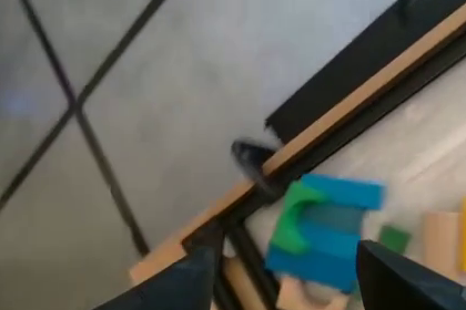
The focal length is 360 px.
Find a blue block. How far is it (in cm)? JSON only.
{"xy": [354, 194], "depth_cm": 32.9}
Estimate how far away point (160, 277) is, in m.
0.078
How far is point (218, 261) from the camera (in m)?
0.395
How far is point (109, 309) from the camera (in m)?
0.064
